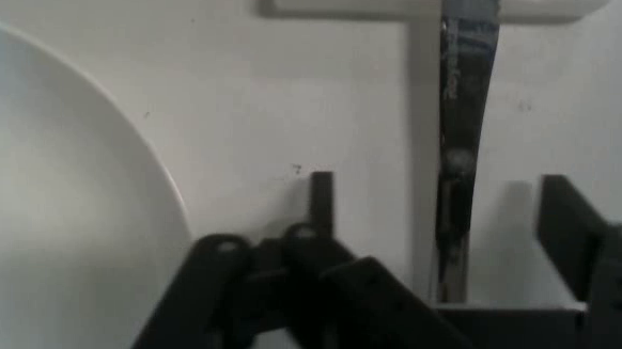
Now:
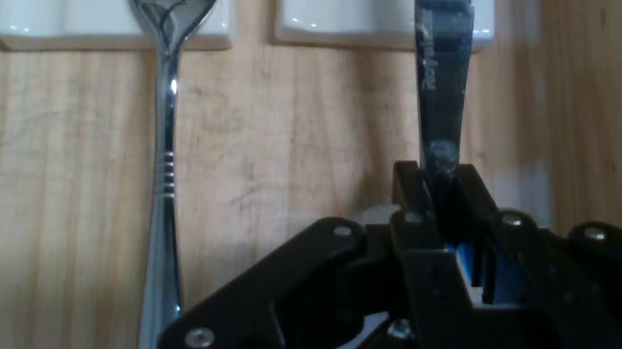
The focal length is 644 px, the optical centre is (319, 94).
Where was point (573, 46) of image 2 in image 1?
out of view
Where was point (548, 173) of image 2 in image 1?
out of view
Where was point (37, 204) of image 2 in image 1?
out of view
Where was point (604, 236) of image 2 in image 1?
out of view
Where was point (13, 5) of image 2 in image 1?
out of view
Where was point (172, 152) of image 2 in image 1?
out of view
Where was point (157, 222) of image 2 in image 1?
out of view
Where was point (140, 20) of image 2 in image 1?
out of view
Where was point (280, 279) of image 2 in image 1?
on the gripper
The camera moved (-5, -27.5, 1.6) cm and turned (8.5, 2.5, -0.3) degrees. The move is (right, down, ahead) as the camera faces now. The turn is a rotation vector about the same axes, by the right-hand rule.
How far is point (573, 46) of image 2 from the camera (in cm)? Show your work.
Match in image 1: out of view, so can't triangulate
Depth ≈ 22.8 cm
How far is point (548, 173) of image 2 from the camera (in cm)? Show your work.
Match in image 1: out of view, so can't triangulate
Depth ≈ 23.0 cm
